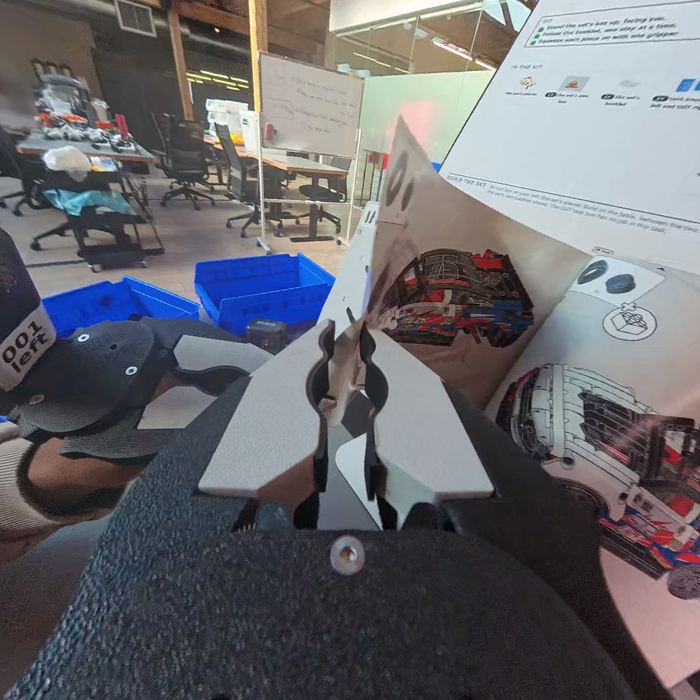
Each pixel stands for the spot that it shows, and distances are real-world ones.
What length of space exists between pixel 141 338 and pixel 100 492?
4.61 inches

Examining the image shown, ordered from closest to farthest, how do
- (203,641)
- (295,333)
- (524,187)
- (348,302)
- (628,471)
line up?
(203,641) → (348,302) → (628,471) → (524,187) → (295,333)

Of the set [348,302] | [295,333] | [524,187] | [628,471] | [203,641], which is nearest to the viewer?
[203,641]

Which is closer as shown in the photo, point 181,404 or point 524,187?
point 181,404

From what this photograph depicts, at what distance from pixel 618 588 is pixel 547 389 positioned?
4.84 inches

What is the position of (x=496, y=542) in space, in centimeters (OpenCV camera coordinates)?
(2.7, 3.6, 5.5)

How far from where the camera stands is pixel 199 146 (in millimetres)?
3794

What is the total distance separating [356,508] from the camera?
38.5 centimetres

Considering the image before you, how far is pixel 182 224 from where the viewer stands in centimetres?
351.7

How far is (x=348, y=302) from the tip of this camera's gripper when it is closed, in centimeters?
1.1

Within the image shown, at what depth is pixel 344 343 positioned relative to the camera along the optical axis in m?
0.14

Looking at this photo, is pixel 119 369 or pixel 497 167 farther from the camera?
pixel 497 167

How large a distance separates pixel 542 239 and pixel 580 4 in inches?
10.29

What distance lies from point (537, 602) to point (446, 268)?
15.2 cm

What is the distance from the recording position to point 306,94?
246.5 centimetres

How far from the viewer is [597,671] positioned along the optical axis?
38 mm

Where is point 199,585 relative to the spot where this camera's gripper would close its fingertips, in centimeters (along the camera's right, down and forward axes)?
(-2.4, 5.1, -10.7)

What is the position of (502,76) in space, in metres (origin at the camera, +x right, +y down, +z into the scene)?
(0.152, -0.273, 0.292)

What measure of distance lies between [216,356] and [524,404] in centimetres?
21.3

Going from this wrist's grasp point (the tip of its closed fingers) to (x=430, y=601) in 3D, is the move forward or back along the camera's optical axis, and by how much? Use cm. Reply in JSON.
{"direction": "back", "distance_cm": 10.8}

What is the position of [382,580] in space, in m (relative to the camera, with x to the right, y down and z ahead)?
(0.005, 0.037, 0.047)

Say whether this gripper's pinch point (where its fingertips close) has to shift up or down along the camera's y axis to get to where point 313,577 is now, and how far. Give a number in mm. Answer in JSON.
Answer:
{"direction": "down", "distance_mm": 51}

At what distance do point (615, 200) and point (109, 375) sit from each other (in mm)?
366

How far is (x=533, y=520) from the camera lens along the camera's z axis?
0.06 m

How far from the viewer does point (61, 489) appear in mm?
187

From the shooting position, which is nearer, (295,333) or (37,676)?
(37,676)

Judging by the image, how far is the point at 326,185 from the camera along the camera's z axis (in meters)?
3.78
